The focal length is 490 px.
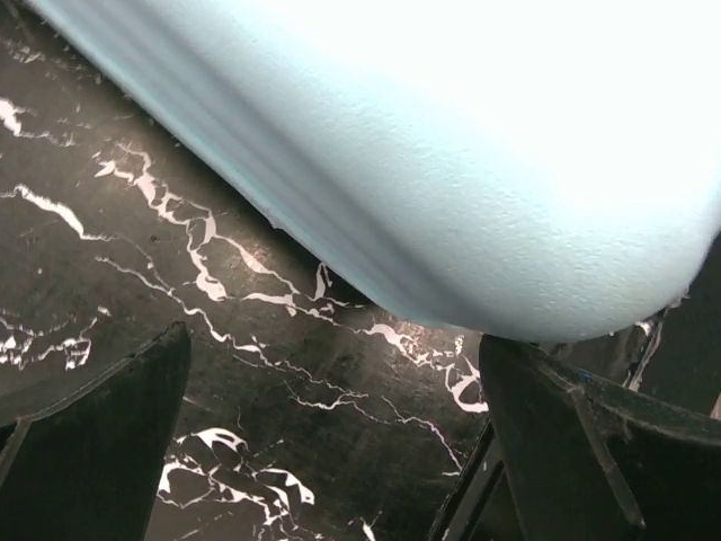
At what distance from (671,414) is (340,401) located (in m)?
0.220

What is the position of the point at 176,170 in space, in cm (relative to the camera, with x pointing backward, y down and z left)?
(-29.0, -6.0, 11.1)

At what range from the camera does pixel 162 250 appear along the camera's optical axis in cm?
28.5

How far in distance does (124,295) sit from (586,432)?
0.263m

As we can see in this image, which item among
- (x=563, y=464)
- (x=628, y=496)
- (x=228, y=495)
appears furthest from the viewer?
(x=228, y=495)

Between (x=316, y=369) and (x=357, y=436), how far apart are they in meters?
0.047

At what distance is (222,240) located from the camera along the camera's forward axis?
0.289 meters

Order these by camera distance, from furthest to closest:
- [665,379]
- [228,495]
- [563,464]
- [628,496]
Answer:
[665,379] → [228,495] → [563,464] → [628,496]

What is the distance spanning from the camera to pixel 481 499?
29.4 centimetres

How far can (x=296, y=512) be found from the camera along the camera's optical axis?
280mm

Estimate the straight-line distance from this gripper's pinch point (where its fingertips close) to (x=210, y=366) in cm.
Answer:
15.9

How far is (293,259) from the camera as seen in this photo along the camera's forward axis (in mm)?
293

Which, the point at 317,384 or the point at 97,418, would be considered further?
the point at 317,384

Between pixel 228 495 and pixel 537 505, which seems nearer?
pixel 537 505

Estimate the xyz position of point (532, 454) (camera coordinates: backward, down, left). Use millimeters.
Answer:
(-111, 42, -39)

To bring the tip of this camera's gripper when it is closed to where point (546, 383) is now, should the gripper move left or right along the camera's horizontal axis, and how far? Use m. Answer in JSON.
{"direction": "right", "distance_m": 0.047}

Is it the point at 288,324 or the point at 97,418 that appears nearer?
the point at 97,418

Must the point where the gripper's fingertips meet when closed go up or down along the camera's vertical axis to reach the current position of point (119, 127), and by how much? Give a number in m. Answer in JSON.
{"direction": "up", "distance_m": 0.106}

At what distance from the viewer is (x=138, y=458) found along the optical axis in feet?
0.359

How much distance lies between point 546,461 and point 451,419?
20.0 cm

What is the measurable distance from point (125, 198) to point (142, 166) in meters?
0.022

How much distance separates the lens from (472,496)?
29.3 cm

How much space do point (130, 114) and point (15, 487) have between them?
27.1 cm

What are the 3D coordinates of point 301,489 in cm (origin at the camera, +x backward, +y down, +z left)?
(-28.1, 12.8, 3.5)

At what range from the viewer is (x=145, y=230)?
0.934 feet

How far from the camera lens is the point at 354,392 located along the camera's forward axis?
290 mm

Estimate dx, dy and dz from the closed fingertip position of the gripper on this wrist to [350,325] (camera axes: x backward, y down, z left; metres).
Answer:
(-0.144, 0.014, -0.003)
